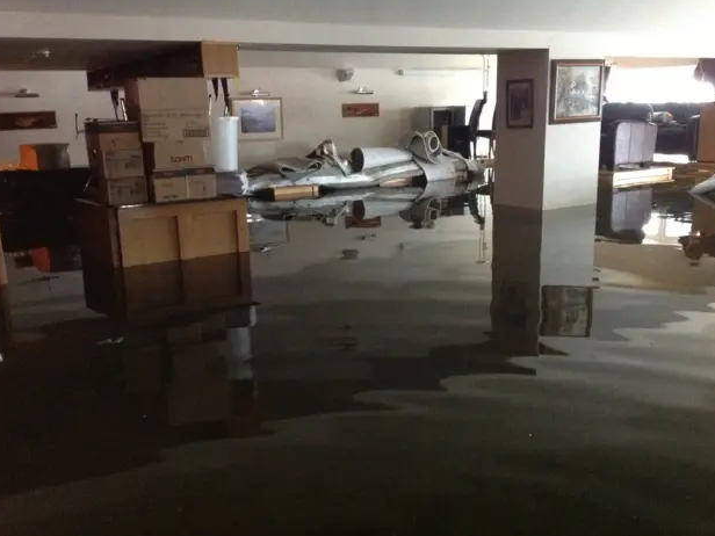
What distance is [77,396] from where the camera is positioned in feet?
10.1

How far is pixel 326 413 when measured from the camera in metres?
2.84

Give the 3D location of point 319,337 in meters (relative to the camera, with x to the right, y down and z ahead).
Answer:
(-0.20, 0.36, 3.75)

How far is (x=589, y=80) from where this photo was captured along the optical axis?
24.4ft

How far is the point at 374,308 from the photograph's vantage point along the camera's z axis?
4247mm

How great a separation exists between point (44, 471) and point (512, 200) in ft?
20.2

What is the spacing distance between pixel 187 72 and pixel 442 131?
7.61 meters

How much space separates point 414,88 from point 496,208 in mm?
5993

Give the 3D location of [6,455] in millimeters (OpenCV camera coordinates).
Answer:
(-1246, 665, 2566)

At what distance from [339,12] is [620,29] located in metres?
3.33

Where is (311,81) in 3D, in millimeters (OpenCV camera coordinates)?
(-775, -3151, 12176)

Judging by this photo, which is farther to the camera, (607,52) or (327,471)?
(607,52)

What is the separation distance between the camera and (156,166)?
505 centimetres

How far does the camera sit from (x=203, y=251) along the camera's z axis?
5.43 meters

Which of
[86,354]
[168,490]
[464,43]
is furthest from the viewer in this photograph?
[464,43]

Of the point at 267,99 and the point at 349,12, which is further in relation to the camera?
the point at 267,99

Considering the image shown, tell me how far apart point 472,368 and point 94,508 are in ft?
5.67

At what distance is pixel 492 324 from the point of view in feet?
12.8

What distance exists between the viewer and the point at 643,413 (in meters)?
2.79

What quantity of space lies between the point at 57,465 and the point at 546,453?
168cm

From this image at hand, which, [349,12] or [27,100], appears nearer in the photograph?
[349,12]

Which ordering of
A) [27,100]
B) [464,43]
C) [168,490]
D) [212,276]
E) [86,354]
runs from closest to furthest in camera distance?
[168,490] → [86,354] → [212,276] → [464,43] → [27,100]

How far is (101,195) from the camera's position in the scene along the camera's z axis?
16.9 feet
